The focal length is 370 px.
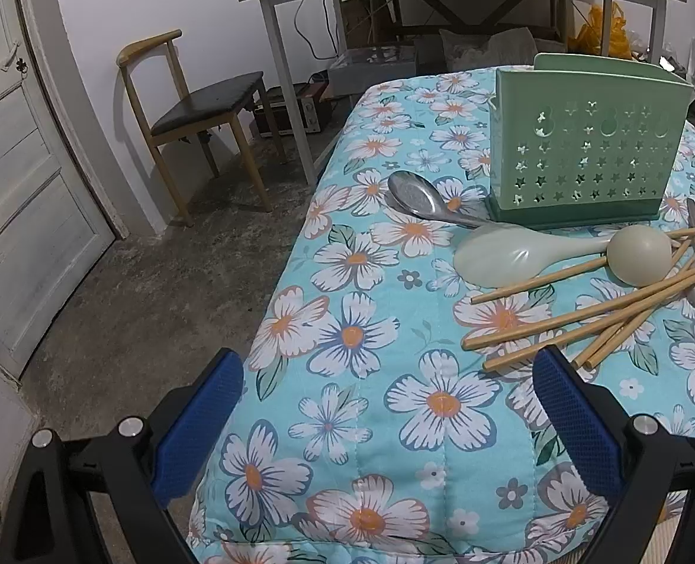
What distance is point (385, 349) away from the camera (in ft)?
0.78

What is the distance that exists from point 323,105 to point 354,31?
39.8cm

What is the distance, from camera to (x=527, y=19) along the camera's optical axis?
130.3cm

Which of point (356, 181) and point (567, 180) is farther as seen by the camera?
point (356, 181)

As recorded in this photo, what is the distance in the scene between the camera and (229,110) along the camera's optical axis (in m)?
0.96

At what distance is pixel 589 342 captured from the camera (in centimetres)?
20.2

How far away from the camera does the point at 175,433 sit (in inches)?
2.88

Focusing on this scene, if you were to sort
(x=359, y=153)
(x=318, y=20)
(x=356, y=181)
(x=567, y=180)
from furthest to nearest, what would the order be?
(x=318, y=20) > (x=359, y=153) > (x=356, y=181) > (x=567, y=180)

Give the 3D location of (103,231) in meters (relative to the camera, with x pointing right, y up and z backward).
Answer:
(-1.061, 0.189, -1.303)

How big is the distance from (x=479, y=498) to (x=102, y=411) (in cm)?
104.1

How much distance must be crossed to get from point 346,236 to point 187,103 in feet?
3.80

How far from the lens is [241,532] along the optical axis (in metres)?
0.20

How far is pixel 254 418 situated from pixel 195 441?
15.2 centimetres

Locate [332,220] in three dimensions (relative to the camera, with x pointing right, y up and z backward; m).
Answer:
(-0.014, 0.057, -0.340)

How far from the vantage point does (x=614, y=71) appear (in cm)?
21.5

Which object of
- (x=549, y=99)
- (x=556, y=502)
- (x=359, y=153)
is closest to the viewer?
(x=556, y=502)

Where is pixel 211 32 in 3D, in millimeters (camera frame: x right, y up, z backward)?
(-648, 1082, -1259)

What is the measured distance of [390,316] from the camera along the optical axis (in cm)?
25.4

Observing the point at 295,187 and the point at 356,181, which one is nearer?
the point at 356,181

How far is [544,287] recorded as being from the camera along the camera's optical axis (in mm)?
242

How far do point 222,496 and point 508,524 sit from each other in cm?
17.8

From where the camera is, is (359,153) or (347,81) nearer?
(359,153)

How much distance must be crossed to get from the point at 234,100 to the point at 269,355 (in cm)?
99.6
